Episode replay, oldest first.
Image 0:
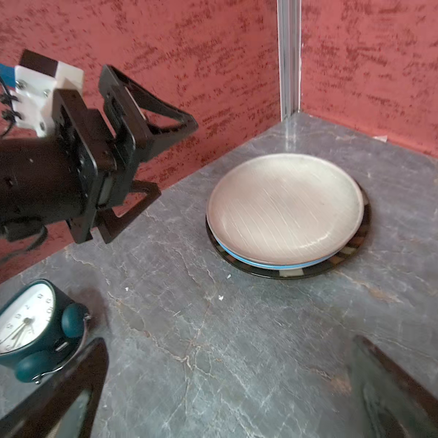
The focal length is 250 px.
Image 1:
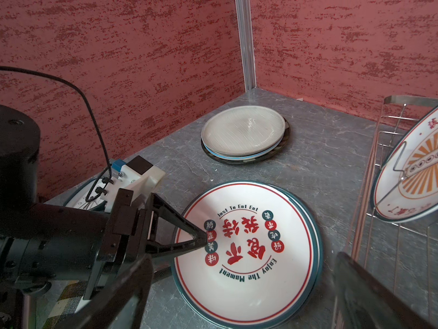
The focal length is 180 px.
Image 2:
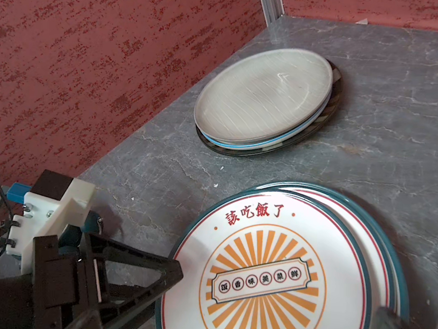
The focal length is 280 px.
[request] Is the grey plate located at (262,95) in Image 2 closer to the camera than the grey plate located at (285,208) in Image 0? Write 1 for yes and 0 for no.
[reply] 0
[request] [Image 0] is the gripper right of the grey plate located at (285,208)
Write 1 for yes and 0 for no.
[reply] 0
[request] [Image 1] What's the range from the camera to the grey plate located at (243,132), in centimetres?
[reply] 46.4 cm
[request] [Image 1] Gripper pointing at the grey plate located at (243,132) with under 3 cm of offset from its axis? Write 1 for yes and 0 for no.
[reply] 0
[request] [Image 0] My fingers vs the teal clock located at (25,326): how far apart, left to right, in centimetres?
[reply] left: 22.2 cm
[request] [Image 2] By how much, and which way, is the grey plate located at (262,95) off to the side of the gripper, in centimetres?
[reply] right: 5.3 cm
